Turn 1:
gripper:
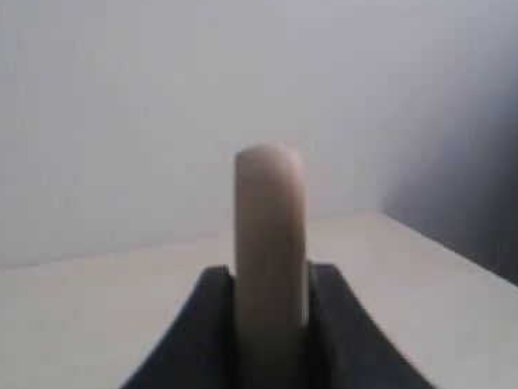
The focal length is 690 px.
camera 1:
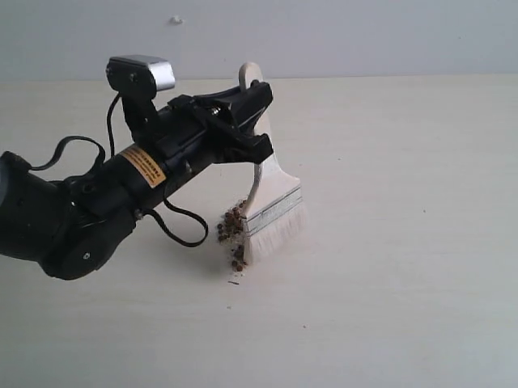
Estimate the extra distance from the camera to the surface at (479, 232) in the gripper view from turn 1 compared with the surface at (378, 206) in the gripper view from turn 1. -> 0.314 m.
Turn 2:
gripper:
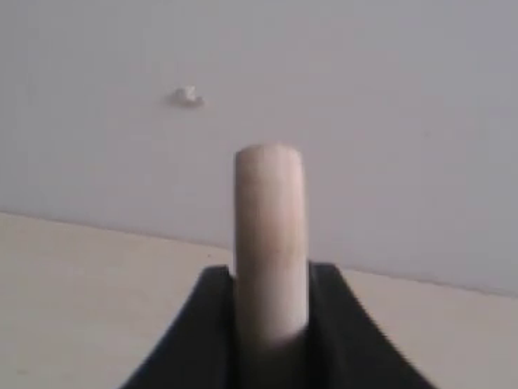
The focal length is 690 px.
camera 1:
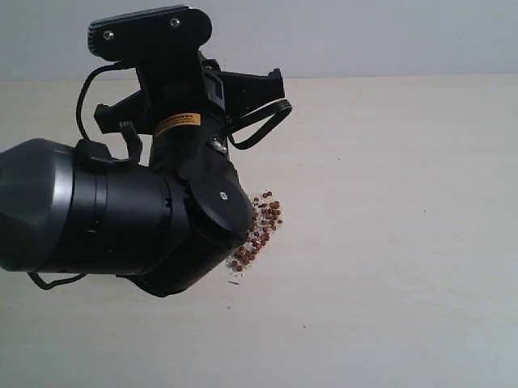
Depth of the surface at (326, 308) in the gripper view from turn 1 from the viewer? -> 0.100 m.
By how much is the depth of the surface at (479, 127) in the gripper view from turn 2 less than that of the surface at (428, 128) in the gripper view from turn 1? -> 0.473 m.
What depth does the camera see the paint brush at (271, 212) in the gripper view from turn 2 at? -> 0.097 m.
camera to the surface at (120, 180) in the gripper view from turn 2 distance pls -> 0.540 m.
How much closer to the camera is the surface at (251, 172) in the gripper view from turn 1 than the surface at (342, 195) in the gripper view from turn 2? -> 0.426 m.
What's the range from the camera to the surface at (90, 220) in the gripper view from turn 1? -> 0.594 m.
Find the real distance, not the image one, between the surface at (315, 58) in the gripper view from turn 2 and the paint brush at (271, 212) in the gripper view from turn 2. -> 0.388 m.
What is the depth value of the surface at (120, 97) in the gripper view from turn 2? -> 0.504 m.
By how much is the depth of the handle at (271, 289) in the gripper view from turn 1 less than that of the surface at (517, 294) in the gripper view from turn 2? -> 0.452 m.
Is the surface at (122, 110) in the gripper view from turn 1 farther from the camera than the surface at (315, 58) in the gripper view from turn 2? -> Yes.
